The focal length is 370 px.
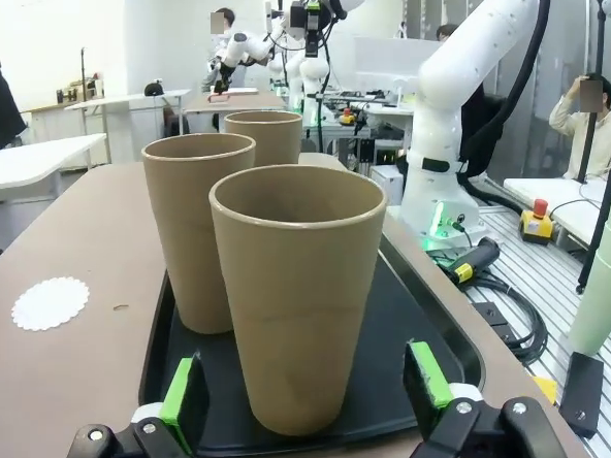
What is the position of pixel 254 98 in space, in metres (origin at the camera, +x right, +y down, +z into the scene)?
(-0.327, -0.835, 2.279)

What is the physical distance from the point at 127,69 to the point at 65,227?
346.2 centimetres

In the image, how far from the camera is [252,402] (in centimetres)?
22.3

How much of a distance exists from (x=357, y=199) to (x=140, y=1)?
4411 mm

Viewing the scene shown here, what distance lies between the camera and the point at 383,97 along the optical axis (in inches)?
92.49

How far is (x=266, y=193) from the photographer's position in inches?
8.51

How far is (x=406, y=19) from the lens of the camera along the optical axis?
5025 mm

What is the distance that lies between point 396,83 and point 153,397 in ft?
7.561

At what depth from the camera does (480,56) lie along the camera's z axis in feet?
1.994

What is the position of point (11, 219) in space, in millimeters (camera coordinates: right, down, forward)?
(-1191, -43, 1183)

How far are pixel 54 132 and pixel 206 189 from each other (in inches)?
160.34

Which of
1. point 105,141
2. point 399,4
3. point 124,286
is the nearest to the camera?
point 124,286

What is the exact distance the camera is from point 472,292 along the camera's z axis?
2.049 feet

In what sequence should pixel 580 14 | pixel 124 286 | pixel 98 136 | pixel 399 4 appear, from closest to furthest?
pixel 124 286 → pixel 98 136 → pixel 580 14 → pixel 399 4

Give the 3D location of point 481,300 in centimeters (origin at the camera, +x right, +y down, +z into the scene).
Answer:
(31.0, 12.6, 60.2)

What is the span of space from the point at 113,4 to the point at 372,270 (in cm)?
393.6

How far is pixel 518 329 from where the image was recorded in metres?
0.522

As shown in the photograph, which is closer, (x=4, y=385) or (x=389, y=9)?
(x=4, y=385)

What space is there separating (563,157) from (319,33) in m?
2.944

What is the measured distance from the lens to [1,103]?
8.406 ft

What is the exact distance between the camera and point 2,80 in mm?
2522

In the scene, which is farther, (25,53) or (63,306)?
(25,53)

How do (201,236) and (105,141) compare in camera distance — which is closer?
(201,236)
